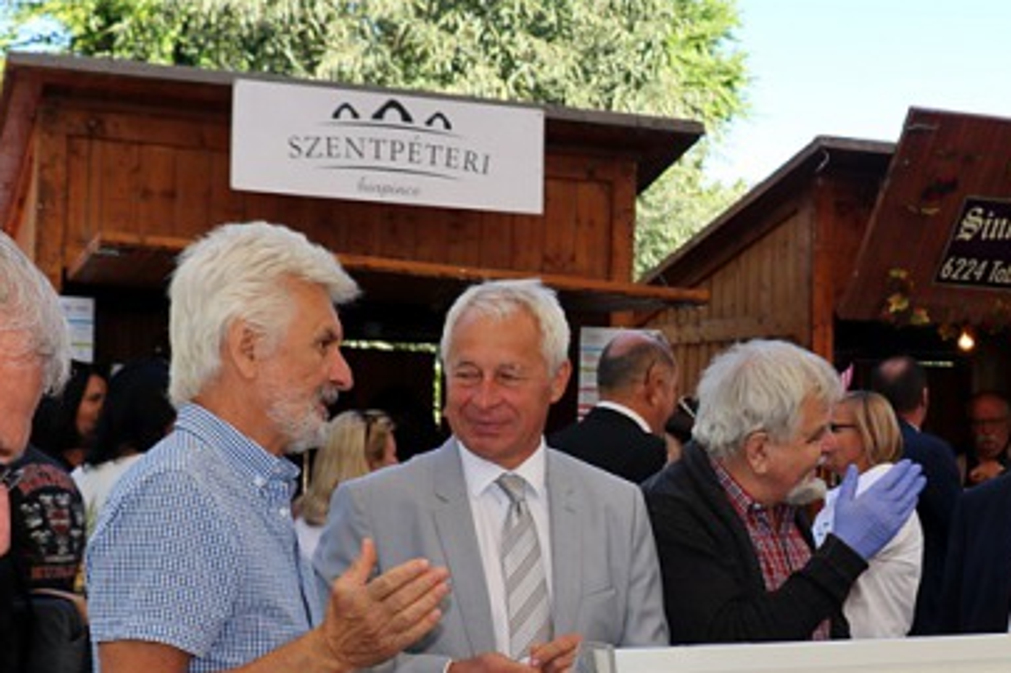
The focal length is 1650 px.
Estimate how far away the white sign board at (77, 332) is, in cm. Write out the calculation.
Opposite edges: (77, 295), (77, 363)
Physical size ≈ 36.2 cm
Apparent size = 363 - 295 = 68 px
Distance from the camera = focal length × physical size / apparent size = 1650 × 36.2 / 68 = 878.4 cm
